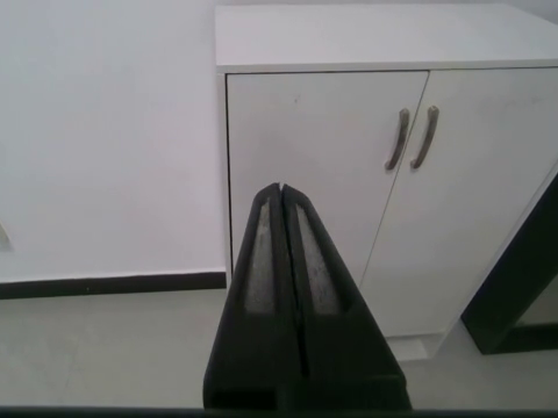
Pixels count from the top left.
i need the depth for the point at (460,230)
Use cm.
Looks like 60.8 cm.
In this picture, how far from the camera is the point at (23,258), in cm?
That's 85.2 cm.
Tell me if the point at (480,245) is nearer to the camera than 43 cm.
No
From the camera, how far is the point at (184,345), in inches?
Looks like 35.0 in.
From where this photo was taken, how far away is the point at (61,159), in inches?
I'd estimate 27.4 in.
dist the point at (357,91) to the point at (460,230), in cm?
About 31.6 cm, straight-line.
